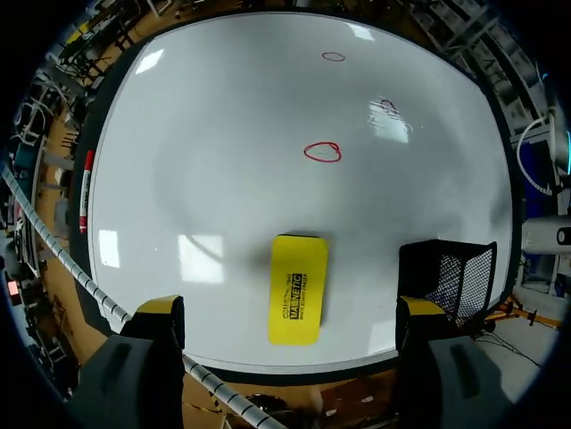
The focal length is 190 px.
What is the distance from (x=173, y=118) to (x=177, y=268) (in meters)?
0.183

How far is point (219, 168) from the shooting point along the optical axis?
0.595 ft

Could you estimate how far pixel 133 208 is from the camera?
175 mm

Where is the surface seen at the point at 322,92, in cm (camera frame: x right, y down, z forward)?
(3.9, -15.2, 18.8)

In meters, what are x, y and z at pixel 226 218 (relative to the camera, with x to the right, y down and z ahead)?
(-0.064, 0.000, 0.181)

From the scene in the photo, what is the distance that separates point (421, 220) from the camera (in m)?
0.192

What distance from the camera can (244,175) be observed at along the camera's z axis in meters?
0.183

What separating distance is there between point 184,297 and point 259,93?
0.252 m

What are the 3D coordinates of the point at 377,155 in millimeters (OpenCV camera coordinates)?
(100, -72, 190)

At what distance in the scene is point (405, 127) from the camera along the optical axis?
19.3 cm

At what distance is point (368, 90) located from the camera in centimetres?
19.1

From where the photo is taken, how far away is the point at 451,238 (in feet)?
0.641

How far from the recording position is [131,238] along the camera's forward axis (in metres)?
0.175

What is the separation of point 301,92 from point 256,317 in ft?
0.854

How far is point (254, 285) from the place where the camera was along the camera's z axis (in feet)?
0.596

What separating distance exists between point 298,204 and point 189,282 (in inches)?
5.76

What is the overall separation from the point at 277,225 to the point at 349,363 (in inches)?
8.02

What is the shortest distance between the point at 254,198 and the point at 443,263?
248mm
